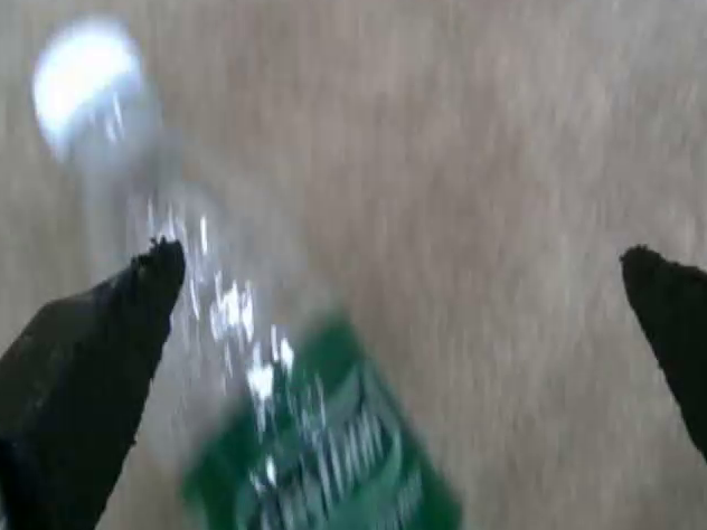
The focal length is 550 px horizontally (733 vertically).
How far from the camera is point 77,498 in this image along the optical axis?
0.08 meters

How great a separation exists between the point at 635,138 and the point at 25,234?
0.26 metres

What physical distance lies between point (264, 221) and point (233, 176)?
17 mm

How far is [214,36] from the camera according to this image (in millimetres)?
211

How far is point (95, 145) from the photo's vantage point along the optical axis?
15.9 cm

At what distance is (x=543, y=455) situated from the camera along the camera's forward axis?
0.21 metres

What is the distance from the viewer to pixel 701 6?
28.7 centimetres

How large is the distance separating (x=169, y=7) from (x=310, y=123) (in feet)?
0.20

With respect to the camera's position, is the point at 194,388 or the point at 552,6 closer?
the point at 194,388

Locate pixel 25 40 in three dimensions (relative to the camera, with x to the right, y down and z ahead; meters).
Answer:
(-0.115, -0.059, 0.191)

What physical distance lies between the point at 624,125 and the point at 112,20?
0.738 ft

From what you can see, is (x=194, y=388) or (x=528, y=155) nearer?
(x=194, y=388)

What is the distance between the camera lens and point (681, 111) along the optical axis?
267 mm

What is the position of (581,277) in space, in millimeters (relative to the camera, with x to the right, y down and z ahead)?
(98, 4, 232)

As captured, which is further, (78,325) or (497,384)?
(497,384)

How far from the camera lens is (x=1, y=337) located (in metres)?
0.17

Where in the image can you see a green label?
(317, 485)

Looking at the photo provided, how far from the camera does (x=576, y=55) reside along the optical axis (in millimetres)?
257
